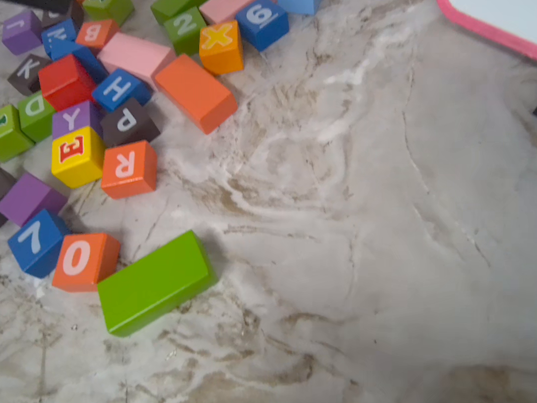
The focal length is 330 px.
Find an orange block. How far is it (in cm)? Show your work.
Pixel: (202, 97)
Opposite edges: (180, 108), (213, 76)
Size in pixels = sqrt((213 - 180)^2 + (108 - 76)^2) = 46 px
Physical size ≈ 3.1 cm
Depth = focal length * physical size / size in pixels = 330 * 3.1 / 46 = 22.2 cm
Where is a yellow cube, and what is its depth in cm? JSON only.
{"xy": [77, 149], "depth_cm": 22.4}
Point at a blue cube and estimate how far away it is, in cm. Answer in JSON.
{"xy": [33, 244], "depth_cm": 20.5}
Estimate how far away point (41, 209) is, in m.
0.22
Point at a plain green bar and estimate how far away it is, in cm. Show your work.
Pixel: (159, 282)
Opposite edges: (103, 314), (206, 255)
Size in pixels = sqrt((206 - 103)^2 + (314 - 255)^2) = 119 px
Physical size ≈ 6.2 cm
Depth = focal length * physical size / size in pixels = 330 * 6.2 / 119 = 17.2 cm
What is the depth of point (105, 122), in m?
0.24
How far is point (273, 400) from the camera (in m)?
0.16
